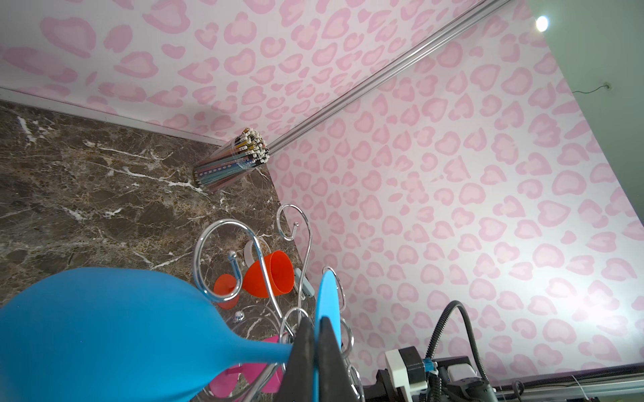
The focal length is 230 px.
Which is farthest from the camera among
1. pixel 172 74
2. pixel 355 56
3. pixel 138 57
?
pixel 355 56

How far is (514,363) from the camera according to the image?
0.703 m

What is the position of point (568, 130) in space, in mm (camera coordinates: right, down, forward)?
(714, -183, 630)

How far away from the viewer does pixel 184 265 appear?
1.543ft

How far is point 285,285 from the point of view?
0.488m

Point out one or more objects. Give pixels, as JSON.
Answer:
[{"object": "bowl", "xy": [105, 331]}]

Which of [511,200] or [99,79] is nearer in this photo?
[99,79]

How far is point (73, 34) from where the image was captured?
12.77 inches

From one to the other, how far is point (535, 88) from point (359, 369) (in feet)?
3.483

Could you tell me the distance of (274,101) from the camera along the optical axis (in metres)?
0.680

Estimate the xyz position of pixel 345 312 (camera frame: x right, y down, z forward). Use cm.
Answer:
(12.9, 42.0, 90.5)

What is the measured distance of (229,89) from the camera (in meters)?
0.559

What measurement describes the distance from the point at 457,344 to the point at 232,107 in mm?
1004

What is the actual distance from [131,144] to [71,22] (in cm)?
20.3

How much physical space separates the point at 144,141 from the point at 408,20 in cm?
71.5

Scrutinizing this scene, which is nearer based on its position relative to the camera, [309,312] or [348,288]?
[309,312]

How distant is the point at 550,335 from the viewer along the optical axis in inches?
26.21

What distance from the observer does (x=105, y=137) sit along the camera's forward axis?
0.430 meters
